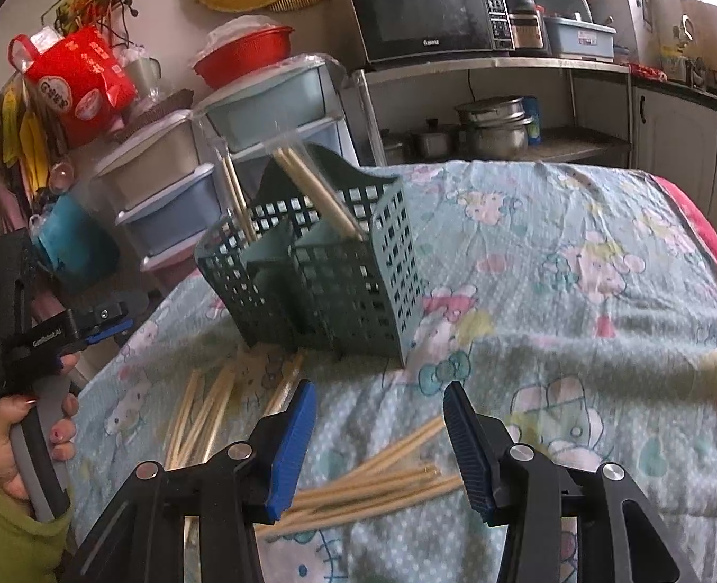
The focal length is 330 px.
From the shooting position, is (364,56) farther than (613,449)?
Yes

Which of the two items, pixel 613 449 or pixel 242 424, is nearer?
pixel 613 449

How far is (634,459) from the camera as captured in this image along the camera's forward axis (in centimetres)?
12.0

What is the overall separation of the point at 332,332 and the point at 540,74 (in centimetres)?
153.3

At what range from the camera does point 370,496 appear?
0.535 feet

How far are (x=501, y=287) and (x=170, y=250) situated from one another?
0.859 meters

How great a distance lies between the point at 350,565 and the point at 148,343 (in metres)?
0.390

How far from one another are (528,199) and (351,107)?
0.654 metres

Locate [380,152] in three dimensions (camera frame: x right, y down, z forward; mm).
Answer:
(50, -349, 761)

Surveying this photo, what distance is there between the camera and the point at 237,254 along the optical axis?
0.237 meters

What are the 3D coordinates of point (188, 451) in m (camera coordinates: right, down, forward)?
(-0.146, 0.130, 0.222)

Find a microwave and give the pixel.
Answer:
(430, 15)

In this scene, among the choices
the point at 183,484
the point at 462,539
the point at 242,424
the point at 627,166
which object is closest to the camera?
the point at 183,484

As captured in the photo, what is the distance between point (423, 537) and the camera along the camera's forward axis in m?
0.136

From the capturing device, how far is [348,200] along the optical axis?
25.2cm

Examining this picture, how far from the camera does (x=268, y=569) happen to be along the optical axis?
0.135 metres

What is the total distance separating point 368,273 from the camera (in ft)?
0.652

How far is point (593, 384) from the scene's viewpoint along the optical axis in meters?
0.166
